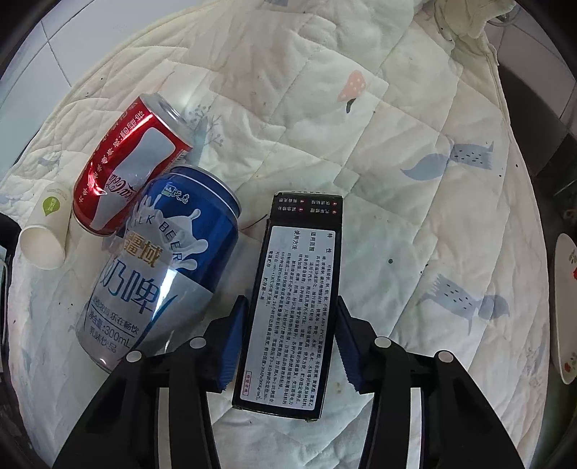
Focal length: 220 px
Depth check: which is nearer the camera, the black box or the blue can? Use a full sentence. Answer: Between the black box and the blue can, the one that comes first in depth is the blue can.
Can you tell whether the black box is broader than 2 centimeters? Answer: Yes.
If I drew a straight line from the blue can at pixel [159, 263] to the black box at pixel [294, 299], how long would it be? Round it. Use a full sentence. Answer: The real-world distance between the blue can and the black box is approximately 7 centimeters.
